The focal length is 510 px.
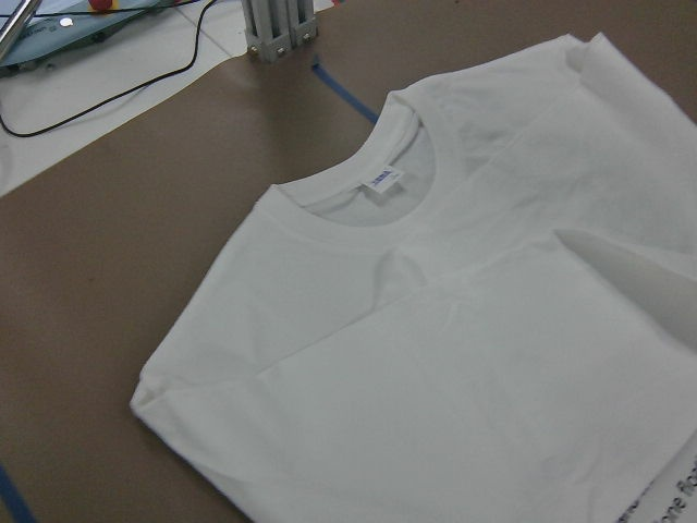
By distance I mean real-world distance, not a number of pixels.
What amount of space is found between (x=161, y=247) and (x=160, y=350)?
86 mm

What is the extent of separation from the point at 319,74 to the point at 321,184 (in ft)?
0.426

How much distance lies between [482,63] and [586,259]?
227 millimetres

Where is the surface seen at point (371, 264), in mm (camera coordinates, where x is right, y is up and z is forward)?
(18, 0, 394)

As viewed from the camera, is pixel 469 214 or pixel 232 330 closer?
pixel 232 330

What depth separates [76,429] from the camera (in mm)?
336

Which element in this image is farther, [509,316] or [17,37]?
[17,37]

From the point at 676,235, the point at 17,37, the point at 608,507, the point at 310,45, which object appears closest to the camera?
the point at 608,507

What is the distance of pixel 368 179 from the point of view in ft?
1.409

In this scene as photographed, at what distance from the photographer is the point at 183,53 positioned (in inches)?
25.73

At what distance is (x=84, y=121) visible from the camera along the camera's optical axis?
23.60 inches

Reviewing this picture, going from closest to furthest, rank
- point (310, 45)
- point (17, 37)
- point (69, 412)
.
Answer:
point (69, 412), point (310, 45), point (17, 37)

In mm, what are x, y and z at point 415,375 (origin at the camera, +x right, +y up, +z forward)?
(46, -77, 352)

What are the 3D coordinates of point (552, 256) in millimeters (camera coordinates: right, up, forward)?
(159, 6, 396)

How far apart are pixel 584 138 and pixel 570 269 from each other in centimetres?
14.0

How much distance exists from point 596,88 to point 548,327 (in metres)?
0.258

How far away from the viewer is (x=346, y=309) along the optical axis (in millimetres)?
376

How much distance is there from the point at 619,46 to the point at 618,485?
424 mm

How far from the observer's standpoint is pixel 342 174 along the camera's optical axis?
1.420 ft

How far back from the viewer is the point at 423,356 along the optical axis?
0.358 metres

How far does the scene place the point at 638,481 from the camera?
318 mm

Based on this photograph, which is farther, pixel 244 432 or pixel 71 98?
pixel 71 98

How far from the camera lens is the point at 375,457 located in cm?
32.7
